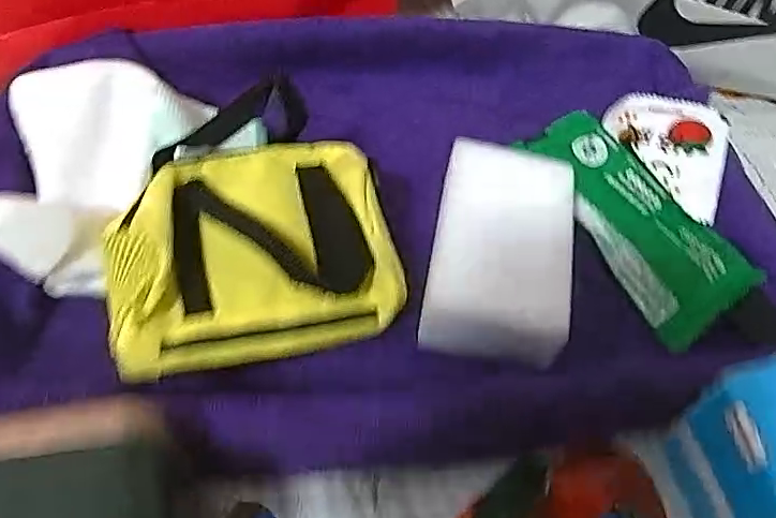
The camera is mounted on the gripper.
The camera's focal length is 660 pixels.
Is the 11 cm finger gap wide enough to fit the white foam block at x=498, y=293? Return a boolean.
true

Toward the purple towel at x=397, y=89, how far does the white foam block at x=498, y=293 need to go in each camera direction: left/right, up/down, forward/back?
left 4.1 cm, then up 11.1 cm, then forward 9.0 cm

